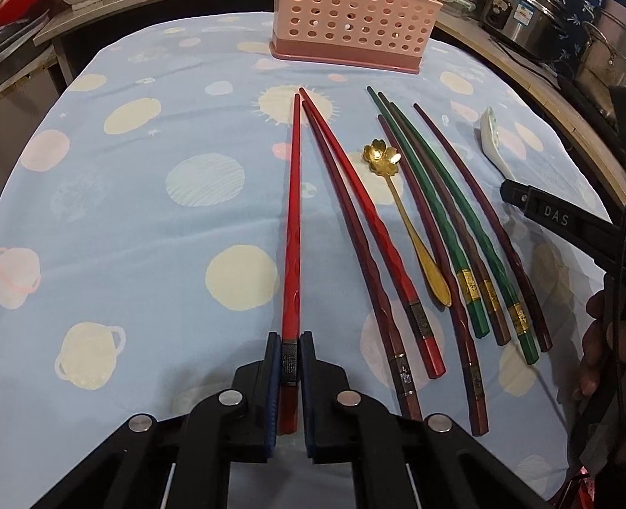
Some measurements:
Query: Could you estimate how far the spot at pixel (166, 403) is from the camera, in cm?
Result: about 10.5cm
Query: Could you estimate how far the spot at pixel (529, 222) is from the camera, in cm?
Result: about 19.9cm
Query: Could you estimate how far the spot at pixel (374, 234) is from the camera, in cm?
Result: about 16.4cm
Query: Could you estimate how far the spot at pixel (92, 420) is from the camera, in cm?
Result: about 9.1cm
